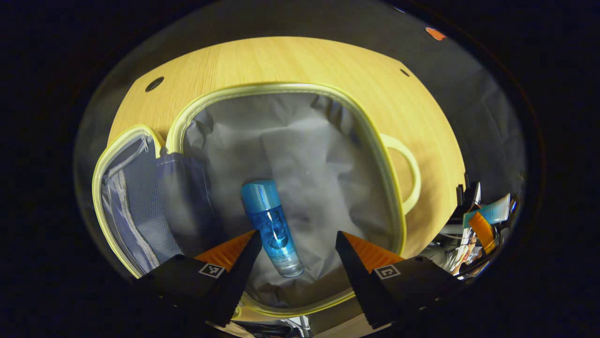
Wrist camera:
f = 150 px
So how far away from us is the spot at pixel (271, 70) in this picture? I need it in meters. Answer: 0.217
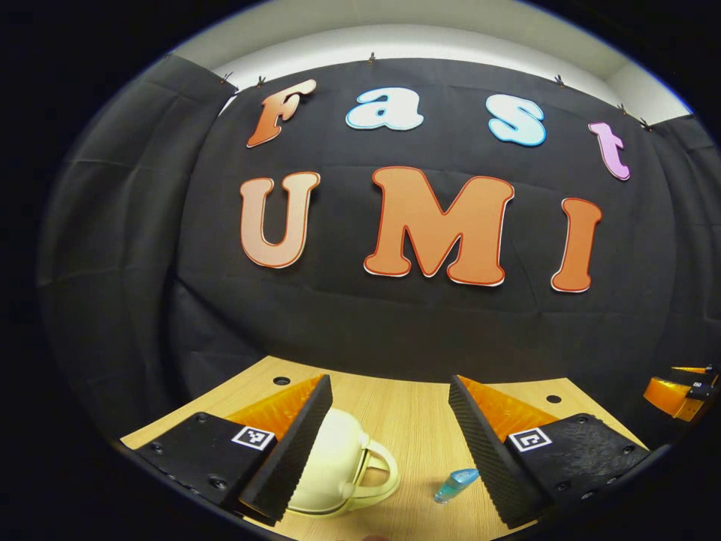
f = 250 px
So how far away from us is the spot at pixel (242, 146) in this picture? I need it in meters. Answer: 0.751
